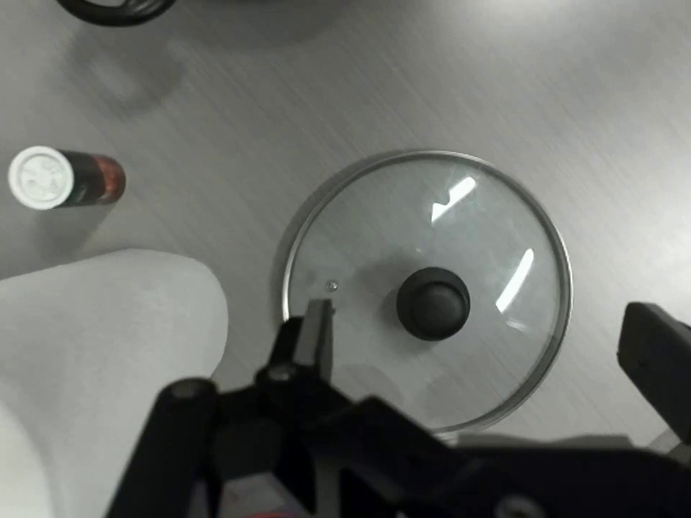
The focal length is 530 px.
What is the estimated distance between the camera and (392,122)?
0.44 meters

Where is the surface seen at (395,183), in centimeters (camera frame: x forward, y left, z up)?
(44.5, -4.3, 6.4)

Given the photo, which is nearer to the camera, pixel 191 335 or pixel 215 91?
pixel 191 335

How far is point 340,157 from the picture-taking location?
444 millimetres

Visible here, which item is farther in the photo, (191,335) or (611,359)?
(611,359)

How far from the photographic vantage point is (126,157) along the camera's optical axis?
44.8 centimetres

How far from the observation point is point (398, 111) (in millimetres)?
439

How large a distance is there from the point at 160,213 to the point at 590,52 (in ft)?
1.26

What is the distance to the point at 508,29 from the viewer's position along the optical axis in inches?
16.93

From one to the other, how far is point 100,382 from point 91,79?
30.8 centimetres

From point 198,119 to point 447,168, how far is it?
21.1cm

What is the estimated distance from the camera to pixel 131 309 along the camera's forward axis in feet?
0.94

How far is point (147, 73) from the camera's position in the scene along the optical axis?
44.0 centimetres

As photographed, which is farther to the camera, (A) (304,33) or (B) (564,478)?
(A) (304,33)

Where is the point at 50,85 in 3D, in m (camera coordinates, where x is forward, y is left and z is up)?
(0.443, 0.239, 0.141)

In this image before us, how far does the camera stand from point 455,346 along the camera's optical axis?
1.502 ft

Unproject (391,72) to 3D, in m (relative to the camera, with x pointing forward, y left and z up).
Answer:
(0.436, -0.039, 0.155)

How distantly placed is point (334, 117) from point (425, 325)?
0.19 m

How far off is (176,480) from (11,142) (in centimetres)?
45.7

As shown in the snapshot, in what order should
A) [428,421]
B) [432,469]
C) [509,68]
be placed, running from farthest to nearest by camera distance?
[428,421] → [509,68] → [432,469]

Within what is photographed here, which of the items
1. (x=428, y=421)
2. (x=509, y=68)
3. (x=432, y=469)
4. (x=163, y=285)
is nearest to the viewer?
(x=432, y=469)

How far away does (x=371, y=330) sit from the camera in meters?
0.46

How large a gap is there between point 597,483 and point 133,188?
436 mm
